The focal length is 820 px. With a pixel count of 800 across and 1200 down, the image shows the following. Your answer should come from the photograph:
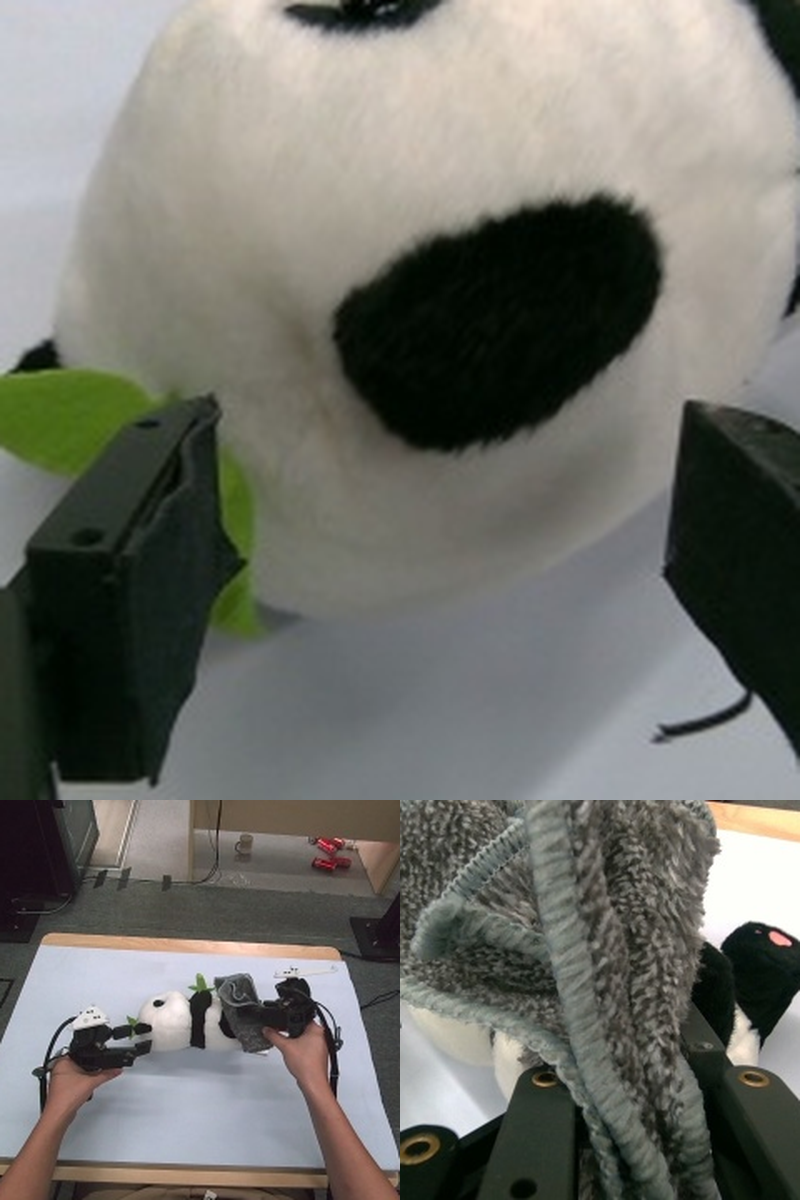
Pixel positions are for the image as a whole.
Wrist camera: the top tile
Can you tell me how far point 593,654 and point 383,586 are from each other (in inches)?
3.07

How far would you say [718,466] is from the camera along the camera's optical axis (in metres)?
0.090

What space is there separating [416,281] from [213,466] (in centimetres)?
4.2

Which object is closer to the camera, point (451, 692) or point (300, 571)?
point (300, 571)

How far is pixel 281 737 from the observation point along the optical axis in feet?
0.527

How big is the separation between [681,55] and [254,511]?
3.91 inches

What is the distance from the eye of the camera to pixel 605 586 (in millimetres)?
211

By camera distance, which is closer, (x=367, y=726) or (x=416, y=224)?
(x=416, y=224)

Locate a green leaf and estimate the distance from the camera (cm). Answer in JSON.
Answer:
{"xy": [46, 416], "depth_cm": 14.0}

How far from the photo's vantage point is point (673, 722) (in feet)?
0.624

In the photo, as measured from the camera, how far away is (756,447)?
8.6 cm

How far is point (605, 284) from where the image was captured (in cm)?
12.7

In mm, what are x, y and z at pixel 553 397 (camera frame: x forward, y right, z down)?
(129, 24, 0)

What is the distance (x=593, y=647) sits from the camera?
19.8 centimetres

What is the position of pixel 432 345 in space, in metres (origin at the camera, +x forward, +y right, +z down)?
(0.122, 0.005, -0.008)

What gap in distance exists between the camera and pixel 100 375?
0.138 metres

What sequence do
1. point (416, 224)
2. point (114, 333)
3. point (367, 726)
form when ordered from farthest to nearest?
1. point (367, 726)
2. point (114, 333)
3. point (416, 224)

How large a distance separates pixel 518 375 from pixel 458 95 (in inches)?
1.65
